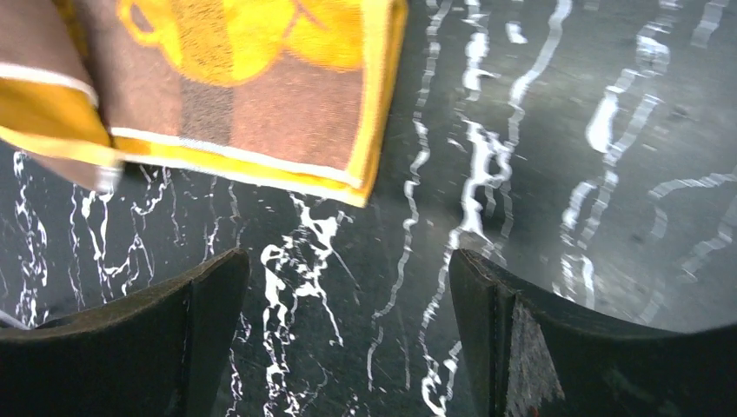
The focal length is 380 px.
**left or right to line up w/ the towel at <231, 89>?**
Left, as far as I can tell.

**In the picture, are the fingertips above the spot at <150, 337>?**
Yes.

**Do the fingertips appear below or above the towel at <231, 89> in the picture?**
In the picture, the fingertips are below the towel at <231, 89>.

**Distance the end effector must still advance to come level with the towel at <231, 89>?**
Around 14.8 centimetres forward.

